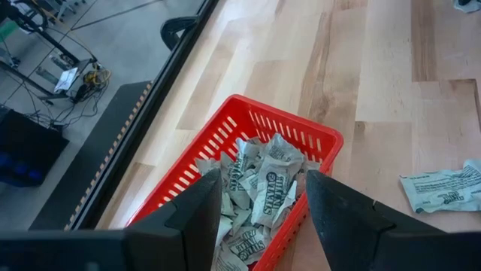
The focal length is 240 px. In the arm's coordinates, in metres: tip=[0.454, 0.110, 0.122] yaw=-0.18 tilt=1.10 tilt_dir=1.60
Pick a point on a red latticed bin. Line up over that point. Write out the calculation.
Red latticed bin: pixel (244, 119)
Spot straight below the gripper: (292, 220)
Offset right in the image ~ -0.035 m
Offset up in the image ~ 0.109 m
Image right, in the arm's axes = (cos(yaw), sin(yaw)) = (cos(-0.18), sin(-0.18)) = (0.984, -0.179)
Image up, in the arm's axes = (-sin(yaw), cos(yaw)) = (0.179, 0.984)
Move = offset right * image right + offset up * image up = -0.035 * (0.984, -0.179) + 0.109 * (0.179, 0.984) = (-0.015, 0.114) m
Goal = tip + move = (0.454, 0.110) + (-0.015, 0.114) = (0.439, 0.224) m
Distance to move = sqrt((-0.015)**2 + 0.114**2) = 0.115 m
Lined up before moving (within 0.02 m)? 0.115 >= 0.02, so no
